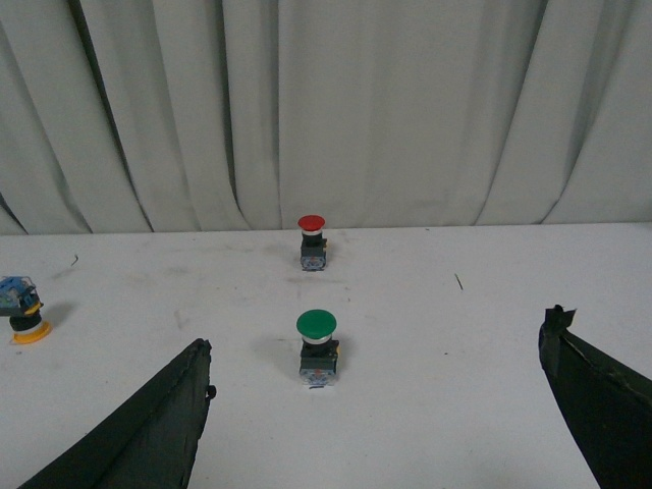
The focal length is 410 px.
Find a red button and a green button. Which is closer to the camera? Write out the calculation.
Red button: pixel (309, 223), depth ≈ 57.1 cm
Green button: pixel (316, 323), depth ≈ 38.5 cm
Comparison: 38.5 < 57.1
Closer: green button
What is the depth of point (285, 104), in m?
0.57
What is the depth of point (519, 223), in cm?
70.5
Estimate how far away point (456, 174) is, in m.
0.65
